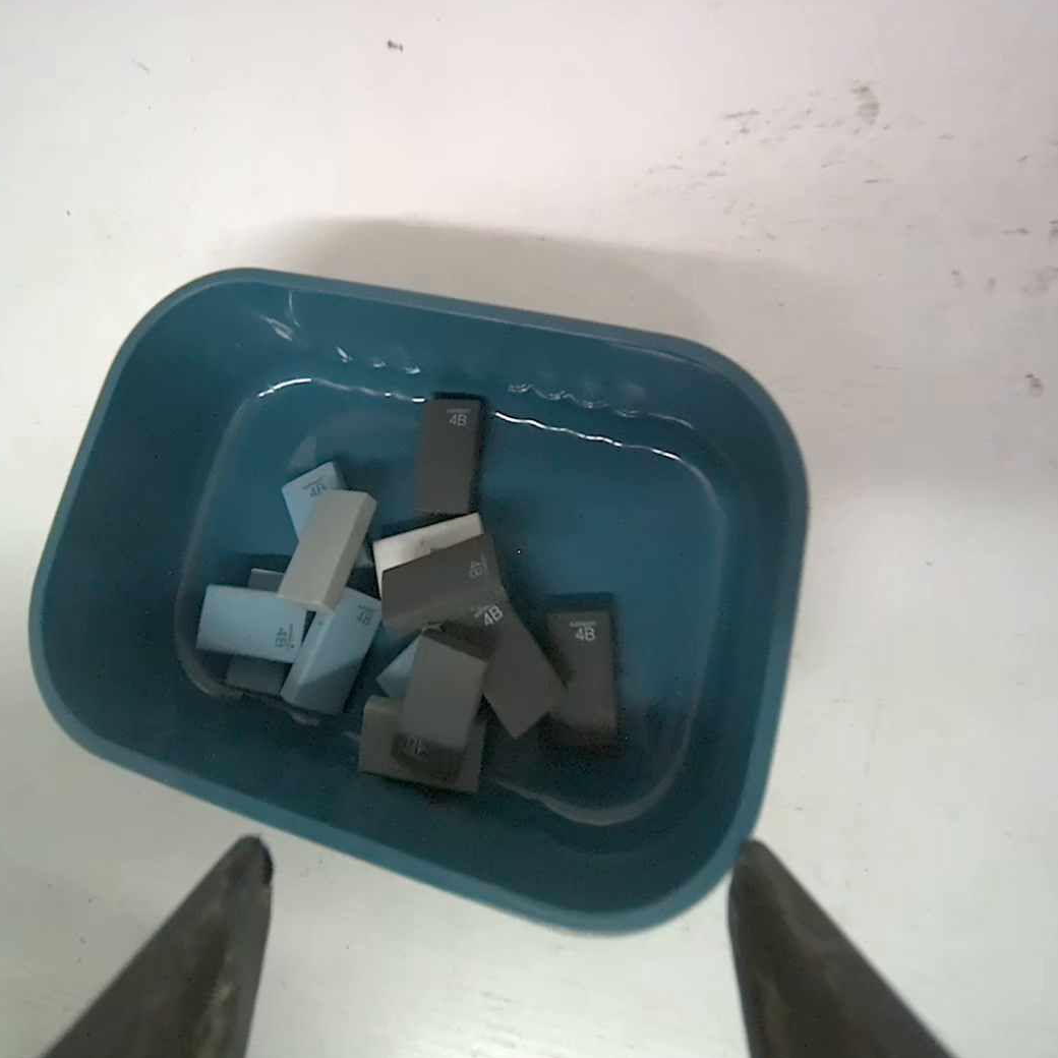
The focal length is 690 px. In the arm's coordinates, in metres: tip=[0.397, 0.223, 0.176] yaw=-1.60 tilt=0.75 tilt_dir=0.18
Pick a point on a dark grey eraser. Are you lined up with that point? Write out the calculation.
Dark grey eraser: pixel (584, 724)
Spot straight below the gripper: (573, 762)
Offset right in the image ≈ 0.005 m
Offset up in the image ≈ 0.013 m
Image right, in the arm's axes = (cos(yaw), sin(yaw)) = (cos(-1.60), sin(-1.60)) = (-0.029, -1.000)
Image up, in the arm's axes = (-sin(yaw), cos(yaw)) = (1.000, -0.029)
Move = offset right * image right + offset up * image up = 0.005 * (-0.029, -1.000) + 0.013 * (1.000, -0.029) = (0.013, -0.005) m
Goal = tip + move = (0.397, 0.223) + (0.013, -0.005) = (0.410, 0.218) m
Distance to move = sqrt(0.013^2 + (-0.005)^2) = 0.014 m
Lined up (within 0.02 m)? 0.014 < 0.02, so yes
